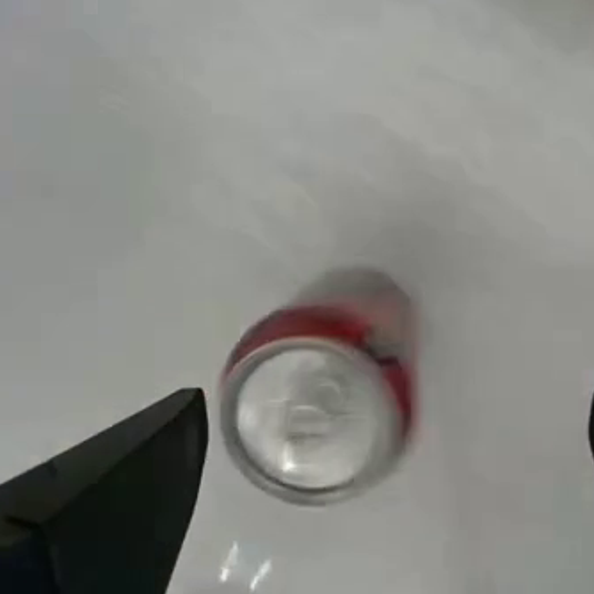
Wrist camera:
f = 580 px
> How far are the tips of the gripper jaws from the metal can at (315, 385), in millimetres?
approx. 63 mm
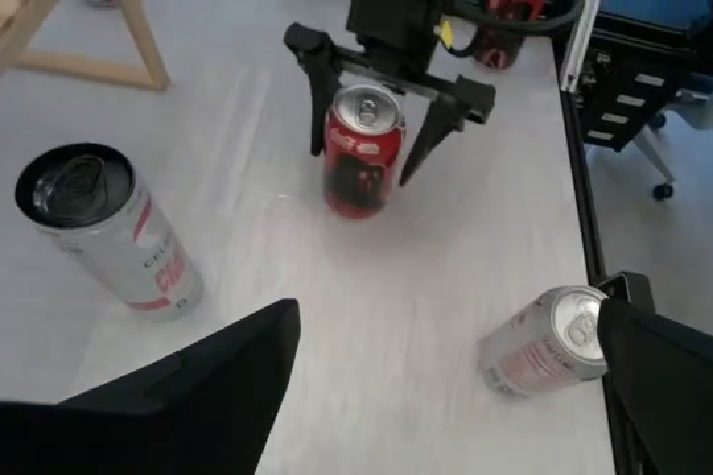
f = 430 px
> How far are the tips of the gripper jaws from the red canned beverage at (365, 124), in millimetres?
approx. 242 mm
